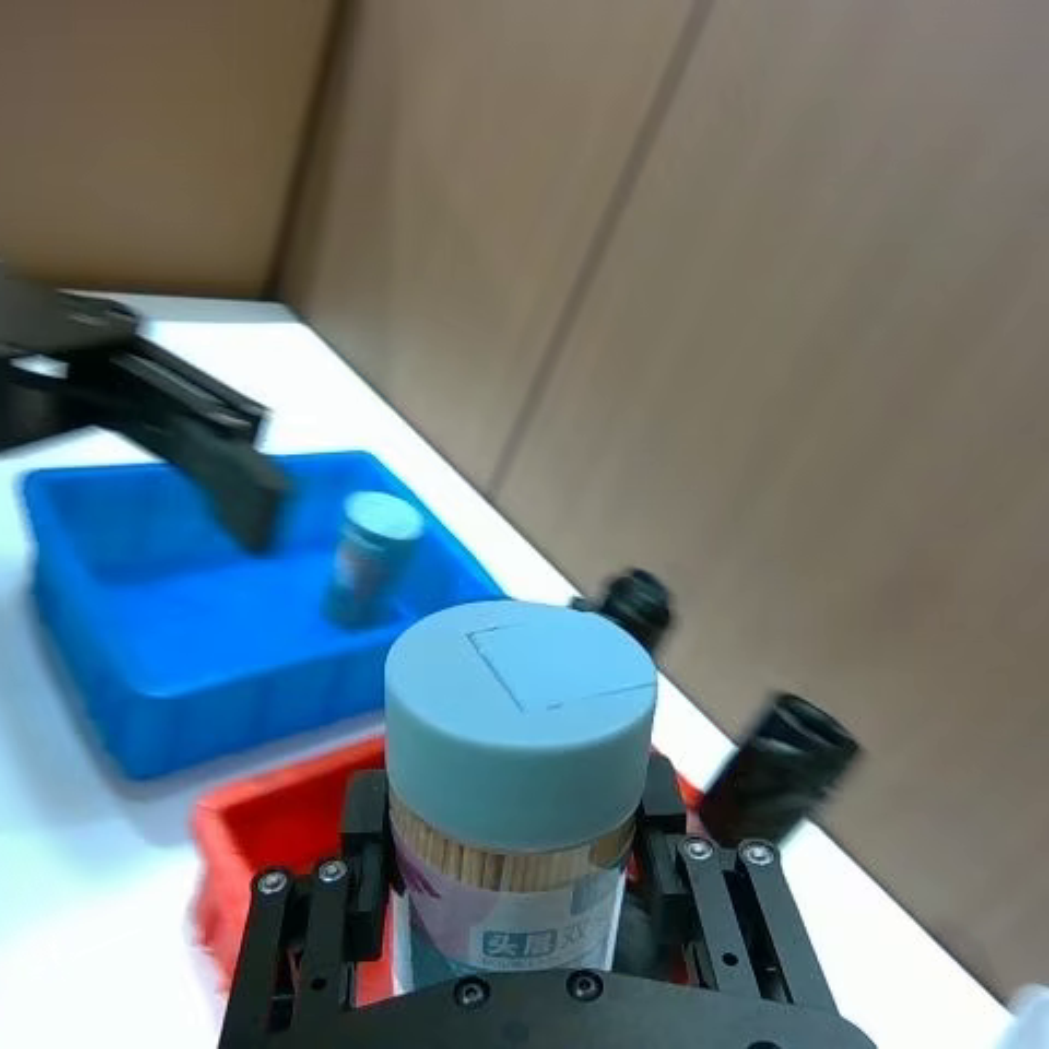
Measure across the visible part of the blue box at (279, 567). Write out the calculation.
Actual size ≈ 23.2 cm
Edge pixels: (51, 638), (435, 520)
Size in pixels = √((435 - 51)² + (638 - 520)²) = 402 px
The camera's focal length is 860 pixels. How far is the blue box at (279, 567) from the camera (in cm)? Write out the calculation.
Depth = focal length × actual size / size in pixels = 860 × 23.2 / 402 = 49.6 cm
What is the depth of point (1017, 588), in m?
0.474
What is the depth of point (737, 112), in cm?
55.4
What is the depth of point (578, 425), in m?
0.683
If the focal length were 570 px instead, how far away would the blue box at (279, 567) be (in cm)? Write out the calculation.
Depth = focal length × actual size / size in pixels = 570 × 23.2 / 402 = 32.9 cm
